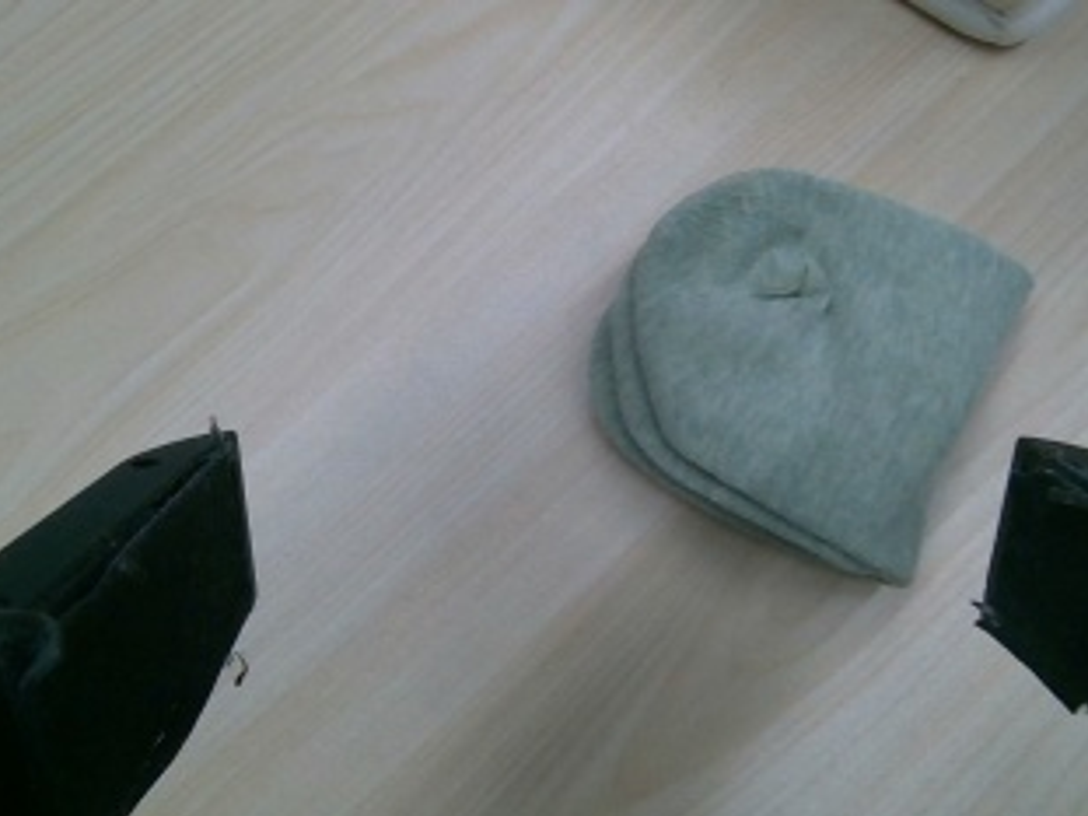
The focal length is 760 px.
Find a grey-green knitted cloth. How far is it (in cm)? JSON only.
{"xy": [809, 320], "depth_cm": 16.9}
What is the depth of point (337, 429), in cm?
19.4
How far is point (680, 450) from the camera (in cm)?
15.8
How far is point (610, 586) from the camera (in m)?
0.18
